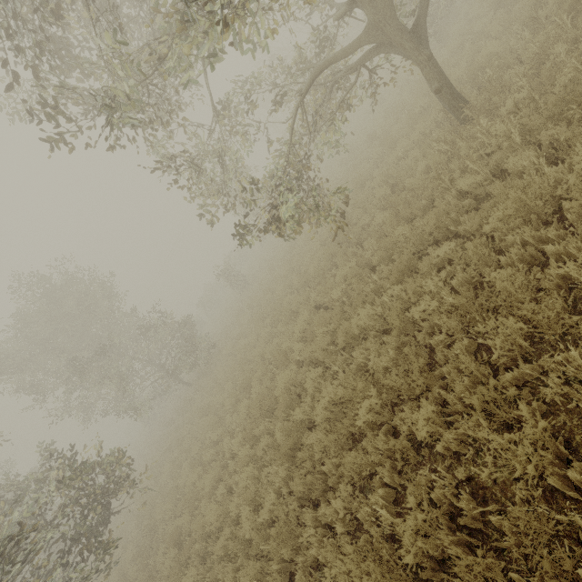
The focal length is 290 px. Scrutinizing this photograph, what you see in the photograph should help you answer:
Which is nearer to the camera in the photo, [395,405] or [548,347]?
[548,347]

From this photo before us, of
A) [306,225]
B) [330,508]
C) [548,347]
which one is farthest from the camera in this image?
[306,225]

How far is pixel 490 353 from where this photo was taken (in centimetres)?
404

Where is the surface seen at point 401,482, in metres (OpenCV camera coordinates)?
(1.54, 2.66, 4.05)

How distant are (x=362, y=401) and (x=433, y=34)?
50.9ft

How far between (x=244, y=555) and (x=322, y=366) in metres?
4.25

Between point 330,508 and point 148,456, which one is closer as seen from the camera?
point 330,508

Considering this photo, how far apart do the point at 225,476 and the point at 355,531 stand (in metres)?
5.47

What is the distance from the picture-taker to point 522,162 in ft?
16.0

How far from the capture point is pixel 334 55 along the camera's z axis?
22.9 feet

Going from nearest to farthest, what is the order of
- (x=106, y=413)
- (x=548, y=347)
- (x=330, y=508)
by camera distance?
1. (x=548, y=347)
2. (x=330, y=508)
3. (x=106, y=413)

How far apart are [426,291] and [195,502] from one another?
9.49 meters

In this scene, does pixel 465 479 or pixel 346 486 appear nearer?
pixel 465 479

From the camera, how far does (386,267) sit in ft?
22.4

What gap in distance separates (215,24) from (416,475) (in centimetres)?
649

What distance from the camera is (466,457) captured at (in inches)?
138

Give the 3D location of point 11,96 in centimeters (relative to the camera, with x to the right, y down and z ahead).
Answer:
(-793, -550, 825)

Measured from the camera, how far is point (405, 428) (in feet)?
13.5

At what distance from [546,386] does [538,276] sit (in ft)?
4.31

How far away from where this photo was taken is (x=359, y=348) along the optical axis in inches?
252

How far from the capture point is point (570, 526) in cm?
260

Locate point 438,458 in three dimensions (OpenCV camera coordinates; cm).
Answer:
(198, 225, 390)

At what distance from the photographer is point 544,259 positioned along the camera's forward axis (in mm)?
4055
